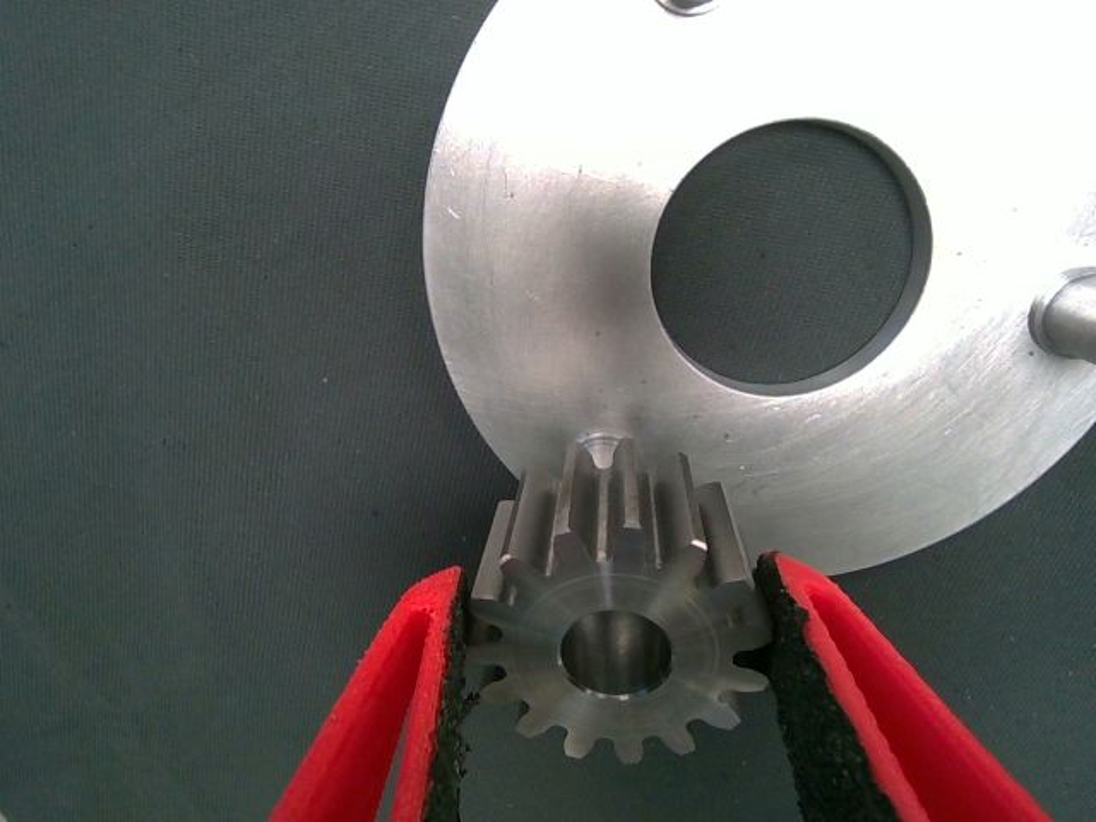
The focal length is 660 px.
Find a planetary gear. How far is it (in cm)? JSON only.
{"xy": [617, 625], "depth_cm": 9.3}
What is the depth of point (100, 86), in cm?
12.6
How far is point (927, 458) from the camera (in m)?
0.13
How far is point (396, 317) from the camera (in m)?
0.14
